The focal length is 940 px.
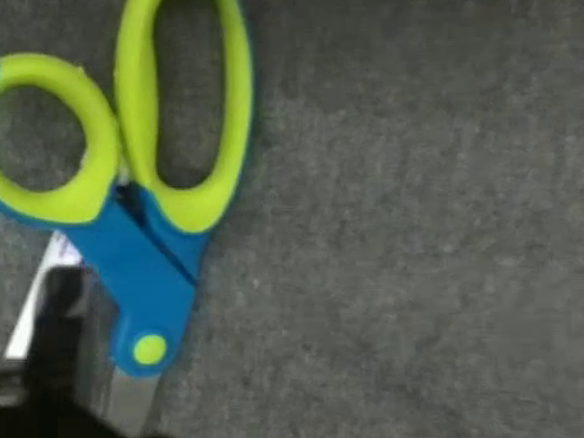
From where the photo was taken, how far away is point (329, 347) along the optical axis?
0.29 meters

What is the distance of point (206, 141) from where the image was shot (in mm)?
275

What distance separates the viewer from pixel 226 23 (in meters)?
0.26

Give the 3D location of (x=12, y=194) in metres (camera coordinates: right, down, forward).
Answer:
(-0.081, -0.007, 0.265)

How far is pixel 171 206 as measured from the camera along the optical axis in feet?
0.89

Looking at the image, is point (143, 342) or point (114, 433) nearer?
point (114, 433)

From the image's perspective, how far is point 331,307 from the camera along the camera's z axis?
290 mm

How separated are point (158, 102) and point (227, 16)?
32 millimetres

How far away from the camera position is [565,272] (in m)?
0.29

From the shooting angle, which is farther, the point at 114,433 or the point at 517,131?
the point at 517,131

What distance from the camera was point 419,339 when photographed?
29.3 centimetres

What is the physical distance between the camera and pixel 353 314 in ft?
0.95

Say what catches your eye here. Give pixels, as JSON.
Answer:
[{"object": "white marker", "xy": [32, 299]}]

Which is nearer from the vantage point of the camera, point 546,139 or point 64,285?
point 64,285

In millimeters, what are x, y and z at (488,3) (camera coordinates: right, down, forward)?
(54, -60, 271)

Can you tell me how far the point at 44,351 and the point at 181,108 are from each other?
155 millimetres

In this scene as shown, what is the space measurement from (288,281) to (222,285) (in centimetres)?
2.0

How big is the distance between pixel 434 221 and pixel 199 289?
2.87 inches
